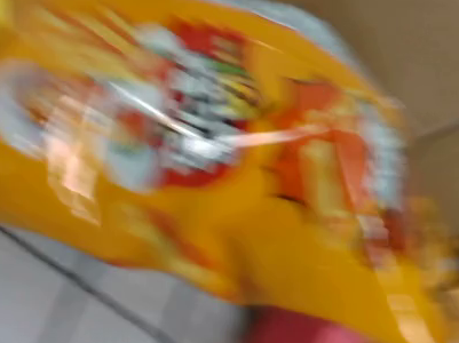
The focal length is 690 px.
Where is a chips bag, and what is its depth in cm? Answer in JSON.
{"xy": [156, 127], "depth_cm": 26.0}
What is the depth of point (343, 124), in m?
0.30
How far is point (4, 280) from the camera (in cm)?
25.7
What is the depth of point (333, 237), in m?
0.29
